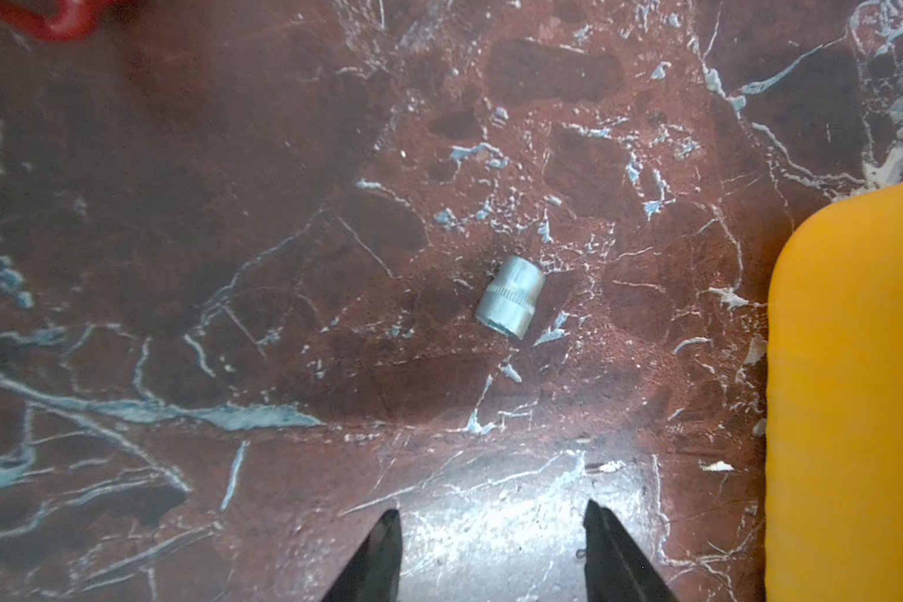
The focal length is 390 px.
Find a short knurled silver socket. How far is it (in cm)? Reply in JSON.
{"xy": [509, 306], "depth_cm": 12.9}
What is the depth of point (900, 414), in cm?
10.9
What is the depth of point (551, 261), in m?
0.148
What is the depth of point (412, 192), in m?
0.136
